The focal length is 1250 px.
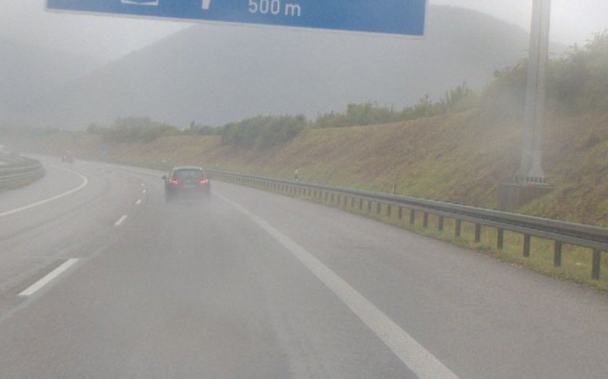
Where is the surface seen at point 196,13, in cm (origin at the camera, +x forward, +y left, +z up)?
(3579, 311, 483)

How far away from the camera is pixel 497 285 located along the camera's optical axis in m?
36.3

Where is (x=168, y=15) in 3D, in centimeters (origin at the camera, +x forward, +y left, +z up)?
(3573, 387, 477)

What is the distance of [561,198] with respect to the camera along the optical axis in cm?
3444

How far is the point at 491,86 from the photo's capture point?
36.4m

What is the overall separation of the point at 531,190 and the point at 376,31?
625cm

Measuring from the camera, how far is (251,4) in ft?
118

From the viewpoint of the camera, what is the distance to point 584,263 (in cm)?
2093

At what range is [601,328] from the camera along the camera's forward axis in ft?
39.4

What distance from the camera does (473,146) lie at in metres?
36.5

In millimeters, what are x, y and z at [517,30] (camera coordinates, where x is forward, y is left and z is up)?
(36287, -6140, 4380)

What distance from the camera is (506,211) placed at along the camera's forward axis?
3636 centimetres

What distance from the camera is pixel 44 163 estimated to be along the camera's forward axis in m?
35.7
